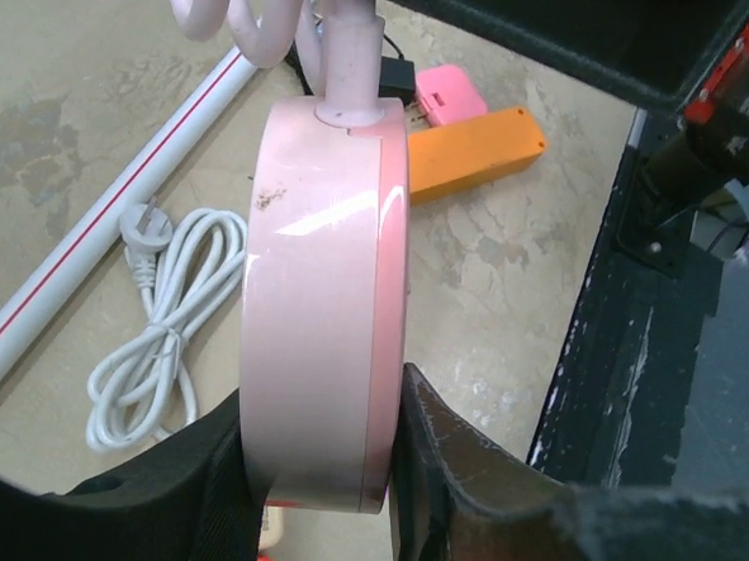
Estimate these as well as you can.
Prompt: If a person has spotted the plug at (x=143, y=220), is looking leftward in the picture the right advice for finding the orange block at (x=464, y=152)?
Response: no

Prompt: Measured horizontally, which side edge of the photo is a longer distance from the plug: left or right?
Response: right

